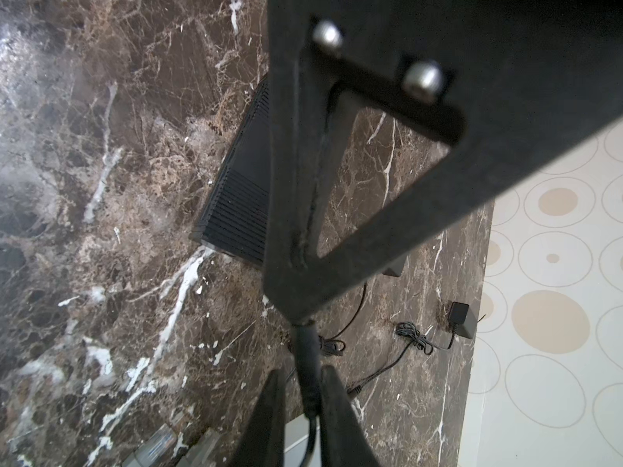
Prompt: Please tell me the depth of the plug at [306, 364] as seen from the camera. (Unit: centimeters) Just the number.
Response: 8

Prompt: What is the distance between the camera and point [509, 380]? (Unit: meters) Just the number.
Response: 0.50

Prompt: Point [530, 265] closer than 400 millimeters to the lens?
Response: no

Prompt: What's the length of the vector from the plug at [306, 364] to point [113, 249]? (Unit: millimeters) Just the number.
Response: 147

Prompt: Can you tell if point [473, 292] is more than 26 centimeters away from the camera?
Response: yes

